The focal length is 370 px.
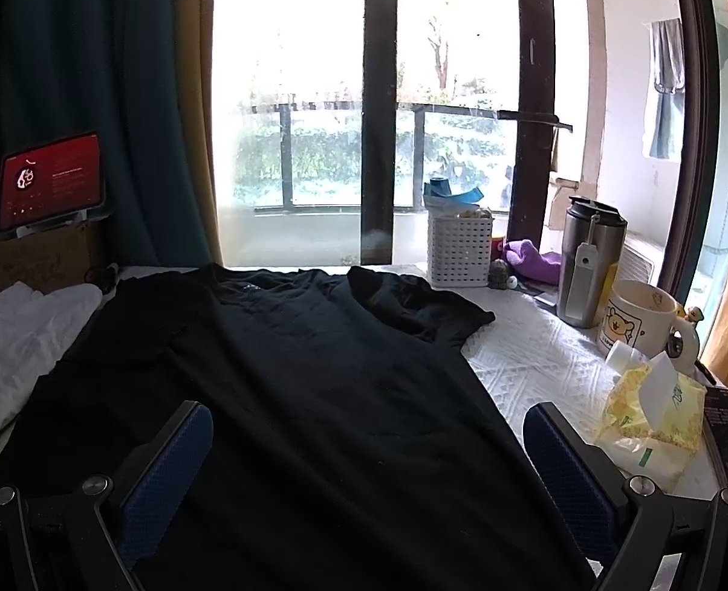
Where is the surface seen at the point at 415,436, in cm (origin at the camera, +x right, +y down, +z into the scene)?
(4.4, 12.0, 30.2)

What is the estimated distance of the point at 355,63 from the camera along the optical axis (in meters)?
0.636

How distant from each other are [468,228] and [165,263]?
0.582m

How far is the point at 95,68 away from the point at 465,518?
0.817 m

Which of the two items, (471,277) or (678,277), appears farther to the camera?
(678,277)

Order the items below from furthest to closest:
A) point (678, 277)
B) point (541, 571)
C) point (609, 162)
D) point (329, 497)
1. point (609, 162)
2. point (678, 277)
3. point (329, 497)
4. point (541, 571)

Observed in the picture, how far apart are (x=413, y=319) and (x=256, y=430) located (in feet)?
0.797

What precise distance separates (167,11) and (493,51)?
63.1cm

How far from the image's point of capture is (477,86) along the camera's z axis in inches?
26.57

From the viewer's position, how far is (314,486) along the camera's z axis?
0.245 meters

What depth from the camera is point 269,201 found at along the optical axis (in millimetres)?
758

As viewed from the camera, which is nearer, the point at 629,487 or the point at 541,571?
the point at 629,487

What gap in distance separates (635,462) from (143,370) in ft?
1.523

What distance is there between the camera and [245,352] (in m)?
0.408

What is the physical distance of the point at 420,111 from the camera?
700mm

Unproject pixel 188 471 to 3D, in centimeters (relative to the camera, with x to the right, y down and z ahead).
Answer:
(-4.8, 4.9, 8.7)

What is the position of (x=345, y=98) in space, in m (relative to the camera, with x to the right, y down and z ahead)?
(-0.037, -0.388, 0.670)

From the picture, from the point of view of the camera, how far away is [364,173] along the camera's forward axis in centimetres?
71.3

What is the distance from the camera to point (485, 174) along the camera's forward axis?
2.513 ft

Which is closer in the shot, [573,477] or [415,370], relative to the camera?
[573,477]

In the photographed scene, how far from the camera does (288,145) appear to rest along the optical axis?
2.323 ft

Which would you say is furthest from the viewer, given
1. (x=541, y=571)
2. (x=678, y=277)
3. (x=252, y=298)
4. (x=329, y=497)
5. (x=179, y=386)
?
(x=678, y=277)

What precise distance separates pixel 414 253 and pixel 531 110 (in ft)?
1.297
